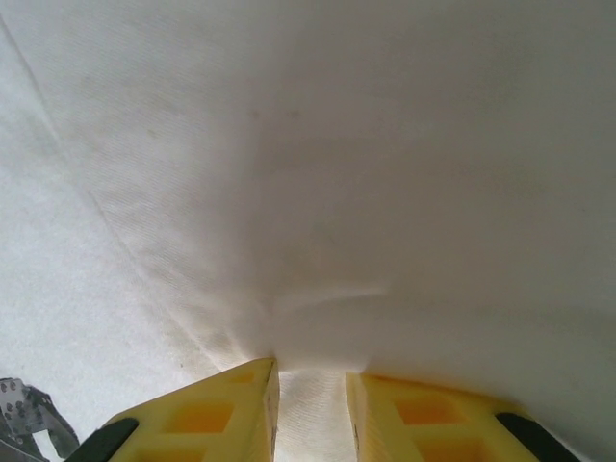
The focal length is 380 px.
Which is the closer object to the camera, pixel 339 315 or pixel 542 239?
pixel 542 239

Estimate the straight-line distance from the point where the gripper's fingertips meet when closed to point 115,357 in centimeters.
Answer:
7.3

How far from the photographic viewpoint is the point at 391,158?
0.068 meters

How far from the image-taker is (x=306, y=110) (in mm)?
70

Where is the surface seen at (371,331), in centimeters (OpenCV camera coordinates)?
(1.4, 2.3, 8.5)

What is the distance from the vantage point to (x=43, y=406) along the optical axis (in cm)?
15.4

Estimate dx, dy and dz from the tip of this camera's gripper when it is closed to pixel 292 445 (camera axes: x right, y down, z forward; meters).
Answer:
(-0.007, 0.027, 0.016)

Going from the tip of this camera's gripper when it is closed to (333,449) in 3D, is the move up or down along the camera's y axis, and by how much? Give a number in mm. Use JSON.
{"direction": "down", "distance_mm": 26}

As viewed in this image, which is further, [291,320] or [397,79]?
[291,320]

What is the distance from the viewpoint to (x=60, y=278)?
0.383 feet

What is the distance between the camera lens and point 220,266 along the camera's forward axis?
92 mm

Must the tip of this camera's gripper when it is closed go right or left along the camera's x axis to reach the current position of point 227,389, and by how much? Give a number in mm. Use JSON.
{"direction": "left", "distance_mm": 18}

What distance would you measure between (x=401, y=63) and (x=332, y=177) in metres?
0.024

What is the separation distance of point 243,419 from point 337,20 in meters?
0.069

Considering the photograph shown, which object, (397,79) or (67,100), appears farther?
(67,100)

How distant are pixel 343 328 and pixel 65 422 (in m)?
0.139

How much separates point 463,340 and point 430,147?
4.1 centimetres

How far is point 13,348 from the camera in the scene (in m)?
0.144

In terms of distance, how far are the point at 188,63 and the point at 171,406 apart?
0.215 feet

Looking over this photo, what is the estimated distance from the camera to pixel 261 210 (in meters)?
0.082

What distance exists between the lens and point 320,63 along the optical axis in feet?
0.217

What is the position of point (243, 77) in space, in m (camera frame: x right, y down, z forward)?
(-0.013, -0.029, 0.072)

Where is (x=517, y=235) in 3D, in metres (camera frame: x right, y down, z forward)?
(0.037, 0.001, 0.066)

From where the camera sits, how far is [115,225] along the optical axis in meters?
0.099
